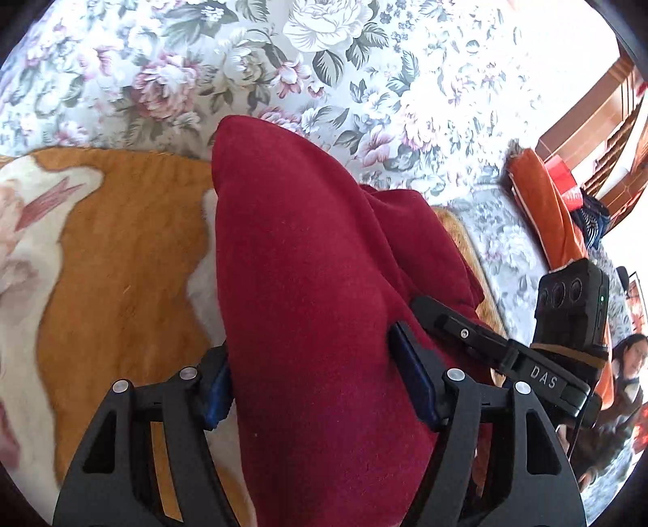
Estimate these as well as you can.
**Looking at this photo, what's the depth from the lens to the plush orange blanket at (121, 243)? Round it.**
roughly 7 inches

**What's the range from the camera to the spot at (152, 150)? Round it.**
roughly 9 inches

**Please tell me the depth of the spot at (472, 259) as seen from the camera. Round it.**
roughly 16 inches

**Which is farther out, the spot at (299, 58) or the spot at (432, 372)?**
the spot at (299, 58)

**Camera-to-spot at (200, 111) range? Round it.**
roughly 9 inches

